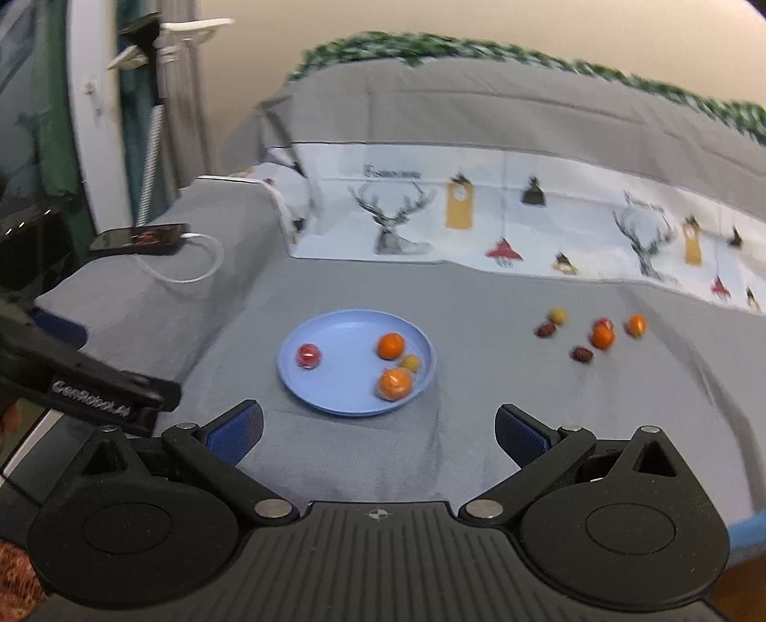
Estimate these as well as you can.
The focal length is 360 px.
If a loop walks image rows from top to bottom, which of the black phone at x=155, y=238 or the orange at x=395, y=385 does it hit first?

the black phone

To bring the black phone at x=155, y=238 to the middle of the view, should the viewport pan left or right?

left

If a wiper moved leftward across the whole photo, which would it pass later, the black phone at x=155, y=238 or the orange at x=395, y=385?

the black phone

